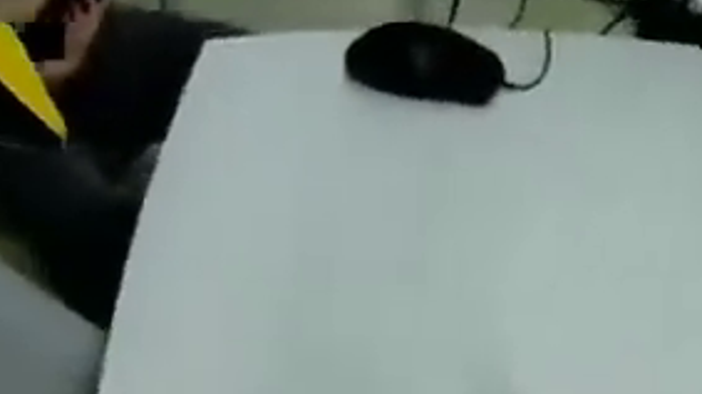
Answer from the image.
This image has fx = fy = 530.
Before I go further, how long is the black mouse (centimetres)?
Around 11.1cm
